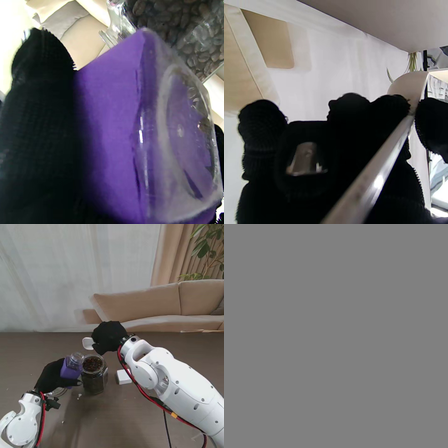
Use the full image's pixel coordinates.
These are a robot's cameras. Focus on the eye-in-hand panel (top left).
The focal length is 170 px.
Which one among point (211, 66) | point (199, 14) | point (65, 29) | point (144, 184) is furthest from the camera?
point (65, 29)

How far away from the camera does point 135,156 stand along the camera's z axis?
49mm

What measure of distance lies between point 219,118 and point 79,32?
1.993ft

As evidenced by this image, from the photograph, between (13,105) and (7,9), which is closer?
(13,105)

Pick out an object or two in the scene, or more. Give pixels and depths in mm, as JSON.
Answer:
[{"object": "coffee jar", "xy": [142, 130], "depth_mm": 51}]

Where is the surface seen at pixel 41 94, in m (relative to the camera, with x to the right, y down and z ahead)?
(-0.022, -0.006, 0.060)

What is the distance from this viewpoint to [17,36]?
81.5 cm

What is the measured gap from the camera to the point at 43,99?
59 mm

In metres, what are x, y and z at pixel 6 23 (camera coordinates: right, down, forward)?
(-0.447, -0.383, 0.823)

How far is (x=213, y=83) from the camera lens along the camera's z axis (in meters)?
0.386

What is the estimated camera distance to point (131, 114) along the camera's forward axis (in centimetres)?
5.3

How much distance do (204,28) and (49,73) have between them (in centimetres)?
10.9

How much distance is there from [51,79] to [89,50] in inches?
25.13

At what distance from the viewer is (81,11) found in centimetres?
76.4

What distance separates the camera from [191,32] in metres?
0.115

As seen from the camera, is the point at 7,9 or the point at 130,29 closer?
the point at 130,29

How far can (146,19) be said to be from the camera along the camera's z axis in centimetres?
11.8

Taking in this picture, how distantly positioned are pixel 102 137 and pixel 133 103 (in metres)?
0.015
